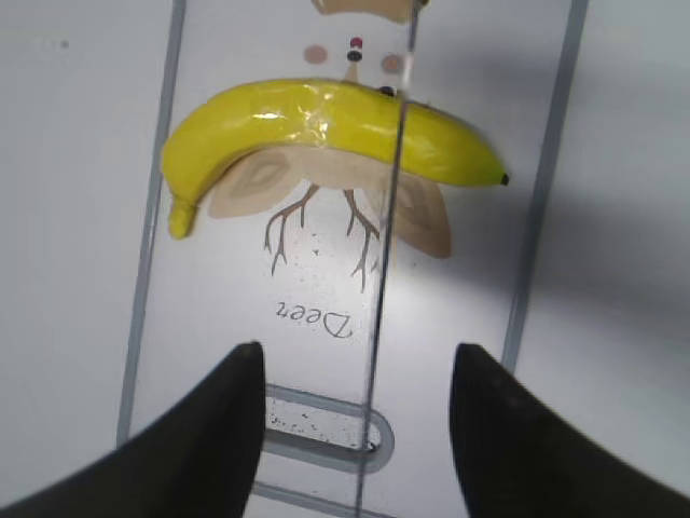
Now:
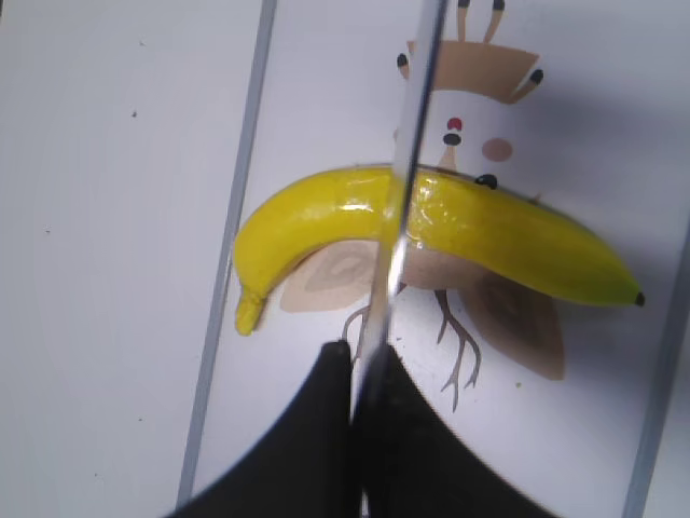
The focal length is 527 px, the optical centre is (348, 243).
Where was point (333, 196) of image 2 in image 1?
[249, 106]
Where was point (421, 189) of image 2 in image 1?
[325, 95]
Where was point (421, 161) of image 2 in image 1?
[327, 75]
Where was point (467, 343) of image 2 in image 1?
[372, 234]
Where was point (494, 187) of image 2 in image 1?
[392, 95]
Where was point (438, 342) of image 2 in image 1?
[347, 235]
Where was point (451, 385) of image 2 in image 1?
[359, 271]
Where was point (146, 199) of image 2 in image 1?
[76, 120]
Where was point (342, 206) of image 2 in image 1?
[257, 115]
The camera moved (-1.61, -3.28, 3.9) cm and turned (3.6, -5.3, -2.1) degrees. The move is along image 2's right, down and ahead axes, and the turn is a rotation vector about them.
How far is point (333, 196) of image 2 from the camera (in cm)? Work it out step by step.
In image 1: (249, 106)
Lens distortion: small
Without the rotation = (249, 106) rotated by (-3.6, 5.3, 2.1) degrees = (304, 140)
Parallax in y = 140 - 196 = -56 px
Pixels from centre = 140 - 243 = -103 px
Depth = (focal length * move down - pixels from centre * move ahead) / parallax = (527 * (-3.28) - (-103) * 3.9) / (-56) = (-1728.56 - (-401.7)) / (-56) = -1326.86 / (-56) = 23.7 cm
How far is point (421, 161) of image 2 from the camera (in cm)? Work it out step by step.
In image 1: (327, 75)
Lens distortion: small
Without the rotation = (327, 75) rotated by (-3.6, 5.3, 2.1) degrees = (381, 111)
Parallax in y = 111 - 161 = -50 px
Pixels from centre = 111 - 243 = -132 px
Depth = (focal length * move down - pixels from centre * move ahead) / parallax = (527 * (-3.28) - (-132) * 3.9) / (-50) = (-1728.56 - (-514.8)) / (-50) = -1213.76 / (-50) = 24.3 cm
